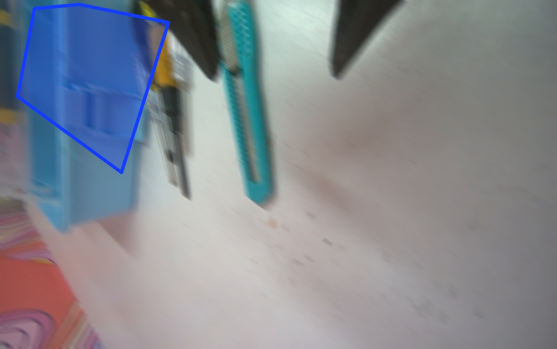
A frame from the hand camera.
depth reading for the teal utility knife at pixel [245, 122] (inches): 6.4
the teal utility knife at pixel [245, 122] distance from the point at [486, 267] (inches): 6.8
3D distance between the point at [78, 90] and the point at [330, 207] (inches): 10.0
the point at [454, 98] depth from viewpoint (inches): 4.0
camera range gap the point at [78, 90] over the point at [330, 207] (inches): 1.8
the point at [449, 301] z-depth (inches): 4.4
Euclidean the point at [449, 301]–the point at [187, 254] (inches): 9.2
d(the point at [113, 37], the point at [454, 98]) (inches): 11.7
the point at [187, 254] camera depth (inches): 8.9
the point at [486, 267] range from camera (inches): 4.0
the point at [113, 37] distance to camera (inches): 7.9
